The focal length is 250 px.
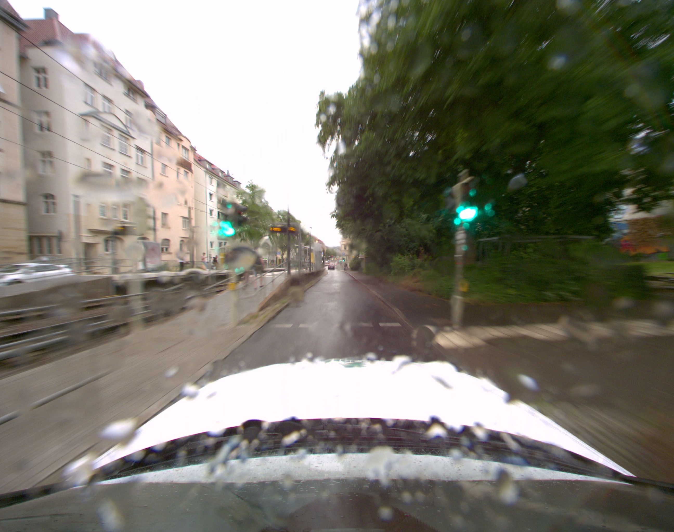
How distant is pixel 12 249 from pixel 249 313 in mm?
22630

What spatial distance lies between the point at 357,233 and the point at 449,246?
1157 cm

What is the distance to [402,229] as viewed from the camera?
2161cm

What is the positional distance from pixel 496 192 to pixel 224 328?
358 inches

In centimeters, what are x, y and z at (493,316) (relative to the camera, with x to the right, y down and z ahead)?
(400, 134, 662)

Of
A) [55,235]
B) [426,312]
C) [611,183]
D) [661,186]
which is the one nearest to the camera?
[426,312]

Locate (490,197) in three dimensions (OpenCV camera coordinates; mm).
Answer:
(5916, -2636, 10018)

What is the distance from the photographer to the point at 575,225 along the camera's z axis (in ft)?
50.6

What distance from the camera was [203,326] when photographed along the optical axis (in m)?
6.19

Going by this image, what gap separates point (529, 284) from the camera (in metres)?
8.77

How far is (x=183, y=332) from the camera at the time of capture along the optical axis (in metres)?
5.65

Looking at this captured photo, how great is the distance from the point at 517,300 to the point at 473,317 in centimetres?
283

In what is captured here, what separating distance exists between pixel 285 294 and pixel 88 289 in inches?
359

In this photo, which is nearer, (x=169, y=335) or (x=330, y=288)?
(x=169, y=335)

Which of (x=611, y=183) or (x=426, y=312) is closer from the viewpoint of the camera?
(x=426, y=312)

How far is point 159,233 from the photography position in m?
31.4

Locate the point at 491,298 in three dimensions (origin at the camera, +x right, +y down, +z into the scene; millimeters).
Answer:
(5047, 1116, 8523)

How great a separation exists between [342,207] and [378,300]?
556 cm

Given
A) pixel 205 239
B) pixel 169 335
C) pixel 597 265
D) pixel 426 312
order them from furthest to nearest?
pixel 205 239 → pixel 597 265 → pixel 426 312 → pixel 169 335

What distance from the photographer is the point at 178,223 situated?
115 feet

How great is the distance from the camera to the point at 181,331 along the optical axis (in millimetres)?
5672

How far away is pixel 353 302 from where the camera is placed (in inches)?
402

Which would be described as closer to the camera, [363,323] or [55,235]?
[363,323]
